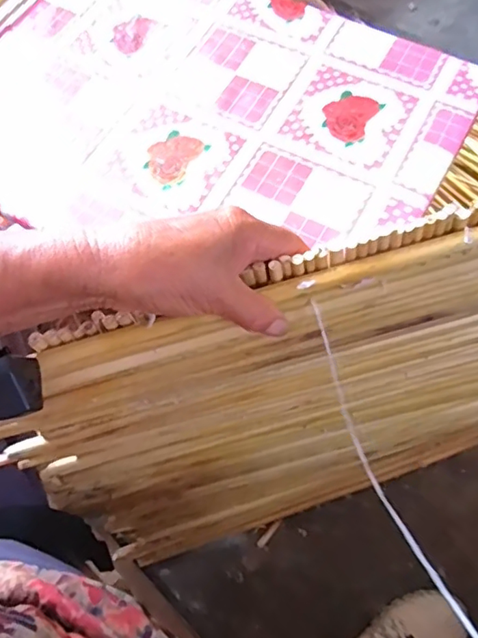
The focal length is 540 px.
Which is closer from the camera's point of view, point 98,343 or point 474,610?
point 98,343

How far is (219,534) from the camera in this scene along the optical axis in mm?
691

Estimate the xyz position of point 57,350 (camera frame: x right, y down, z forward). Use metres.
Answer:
(-0.103, 0.018, 0.307)

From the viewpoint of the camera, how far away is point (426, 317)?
0.371 meters

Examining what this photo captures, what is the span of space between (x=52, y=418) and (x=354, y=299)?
210 mm

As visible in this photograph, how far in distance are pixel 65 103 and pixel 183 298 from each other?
18.42 inches

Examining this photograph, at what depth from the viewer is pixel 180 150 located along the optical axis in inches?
23.68

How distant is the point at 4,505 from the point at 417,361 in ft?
1.114

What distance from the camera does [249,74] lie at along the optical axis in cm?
64.2

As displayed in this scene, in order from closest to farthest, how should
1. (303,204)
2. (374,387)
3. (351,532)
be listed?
1. (374,387)
2. (303,204)
3. (351,532)

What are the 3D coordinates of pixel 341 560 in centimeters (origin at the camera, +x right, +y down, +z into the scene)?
(12.7, 29.8, 68.2)

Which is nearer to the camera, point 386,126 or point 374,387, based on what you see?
point 374,387

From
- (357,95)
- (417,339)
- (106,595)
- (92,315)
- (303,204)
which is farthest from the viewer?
(357,95)

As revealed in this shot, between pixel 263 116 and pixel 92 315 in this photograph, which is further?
pixel 263 116

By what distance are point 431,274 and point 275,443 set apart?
0.257 m

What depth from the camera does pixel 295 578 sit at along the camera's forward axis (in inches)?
26.80

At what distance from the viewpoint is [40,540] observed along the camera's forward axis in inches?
17.53

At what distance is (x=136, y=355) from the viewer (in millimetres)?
319

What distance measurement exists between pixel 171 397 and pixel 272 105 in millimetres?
396

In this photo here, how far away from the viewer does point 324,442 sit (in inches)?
22.09

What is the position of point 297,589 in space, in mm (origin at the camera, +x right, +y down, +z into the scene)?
(71, 330, 674)

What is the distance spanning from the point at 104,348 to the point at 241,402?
14.6 centimetres

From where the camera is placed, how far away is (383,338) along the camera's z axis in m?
0.383
